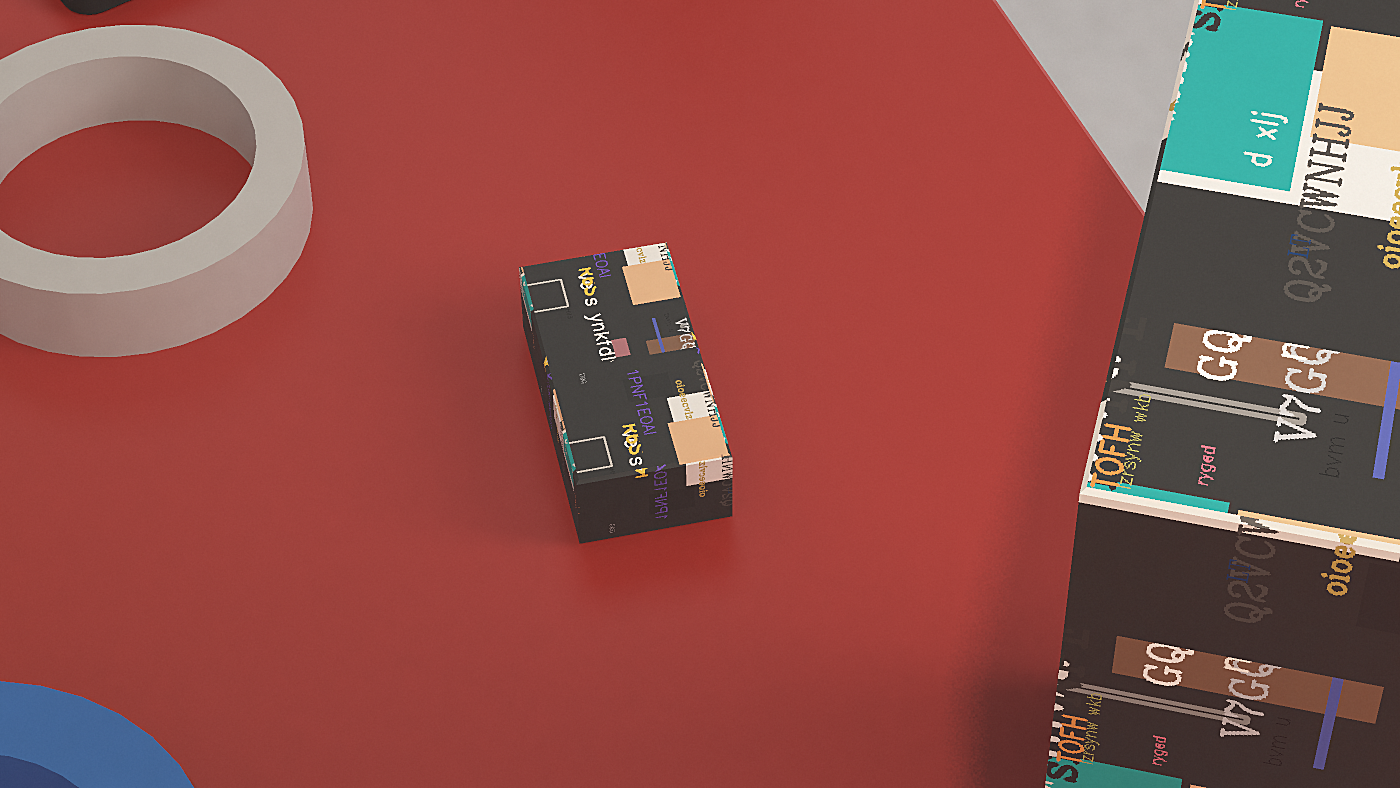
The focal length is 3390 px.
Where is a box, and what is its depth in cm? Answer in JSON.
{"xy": [625, 393], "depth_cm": 83.9}
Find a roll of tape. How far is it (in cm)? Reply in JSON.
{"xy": [189, 267], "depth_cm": 86.9}
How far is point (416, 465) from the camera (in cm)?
85.6
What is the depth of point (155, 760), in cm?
73.8
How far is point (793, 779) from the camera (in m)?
0.791
